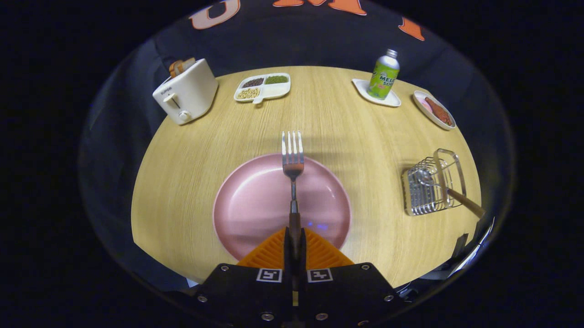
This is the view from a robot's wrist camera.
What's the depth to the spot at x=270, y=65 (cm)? 54.2 cm, roughly.
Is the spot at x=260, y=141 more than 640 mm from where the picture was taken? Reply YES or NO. NO
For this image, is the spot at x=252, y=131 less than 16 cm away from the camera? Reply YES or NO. NO
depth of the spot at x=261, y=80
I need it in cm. The camera is 38.4 cm from the spot at x=261, y=80.
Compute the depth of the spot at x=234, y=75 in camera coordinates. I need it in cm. It's about 45.4 cm away.
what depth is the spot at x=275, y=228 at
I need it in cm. Roughly 21.4 cm.
